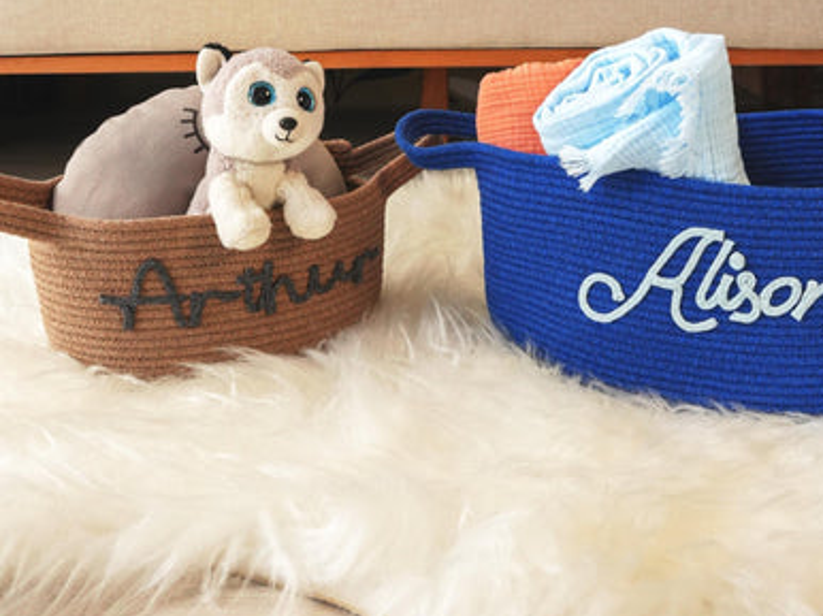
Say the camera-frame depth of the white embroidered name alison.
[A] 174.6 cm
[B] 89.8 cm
[B] 89.8 cm

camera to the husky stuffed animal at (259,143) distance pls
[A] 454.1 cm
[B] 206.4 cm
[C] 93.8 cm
[C] 93.8 cm

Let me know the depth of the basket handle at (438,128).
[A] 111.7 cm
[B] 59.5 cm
[A] 111.7 cm

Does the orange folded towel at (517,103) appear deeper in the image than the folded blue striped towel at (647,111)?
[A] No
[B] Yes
[B] Yes

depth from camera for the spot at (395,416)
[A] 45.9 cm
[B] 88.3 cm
[B] 88.3 cm

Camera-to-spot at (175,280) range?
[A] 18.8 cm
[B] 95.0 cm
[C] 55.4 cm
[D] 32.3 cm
[B] 95.0 cm

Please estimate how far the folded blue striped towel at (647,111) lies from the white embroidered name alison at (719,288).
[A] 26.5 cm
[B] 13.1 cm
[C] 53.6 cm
[B] 13.1 cm

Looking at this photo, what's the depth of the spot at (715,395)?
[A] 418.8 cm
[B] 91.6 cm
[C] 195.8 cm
[B] 91.6 cm

